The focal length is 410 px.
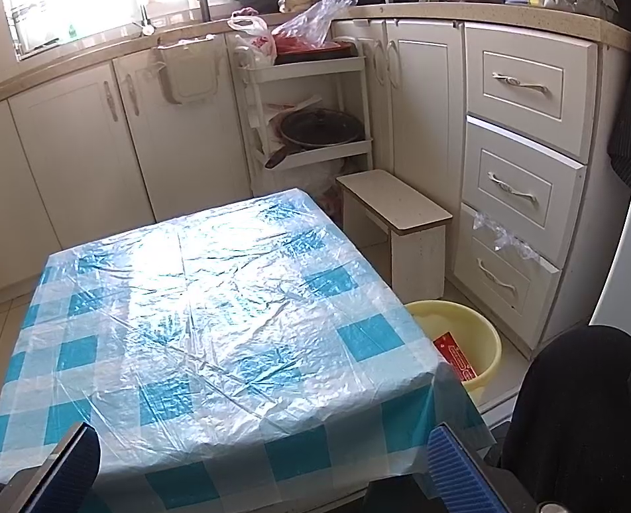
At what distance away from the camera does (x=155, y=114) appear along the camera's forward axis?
119.8 cm

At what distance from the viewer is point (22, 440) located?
12.07 inches

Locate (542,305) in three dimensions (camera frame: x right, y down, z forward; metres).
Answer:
(0.491, 0.088, 0.776)

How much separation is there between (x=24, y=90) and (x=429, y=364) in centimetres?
134.3

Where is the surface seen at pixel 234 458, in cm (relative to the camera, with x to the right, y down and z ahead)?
(-6.6, 17.2, 31.3)

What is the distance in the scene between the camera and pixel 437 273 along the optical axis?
108.9 cm

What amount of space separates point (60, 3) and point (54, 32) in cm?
14.3

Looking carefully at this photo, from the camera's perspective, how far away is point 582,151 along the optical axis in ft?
1.94

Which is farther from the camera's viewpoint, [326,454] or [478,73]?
[478,73]

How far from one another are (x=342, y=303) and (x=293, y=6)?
1.24 meters

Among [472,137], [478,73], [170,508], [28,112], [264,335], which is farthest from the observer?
[28,112]

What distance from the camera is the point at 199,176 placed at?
1.36 metres

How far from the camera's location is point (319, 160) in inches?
49.12

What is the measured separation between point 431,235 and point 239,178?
72.8cm

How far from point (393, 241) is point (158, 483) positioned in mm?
809

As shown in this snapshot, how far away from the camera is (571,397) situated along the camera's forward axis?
0.814 feet

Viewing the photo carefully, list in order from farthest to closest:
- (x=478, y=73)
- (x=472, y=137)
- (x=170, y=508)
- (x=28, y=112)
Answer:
(x=28, y=112), (x=472, y=137), (x=478, y=73), (x=170, y=508)

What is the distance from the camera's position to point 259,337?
43.4 cm

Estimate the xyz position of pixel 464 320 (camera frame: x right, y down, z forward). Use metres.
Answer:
(0.278, 0.109, 0.711)

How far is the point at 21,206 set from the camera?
1.14 m

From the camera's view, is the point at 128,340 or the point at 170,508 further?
the point at 128,340

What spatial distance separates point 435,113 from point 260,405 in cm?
87.2

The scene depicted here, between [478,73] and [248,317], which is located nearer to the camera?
[248,317]
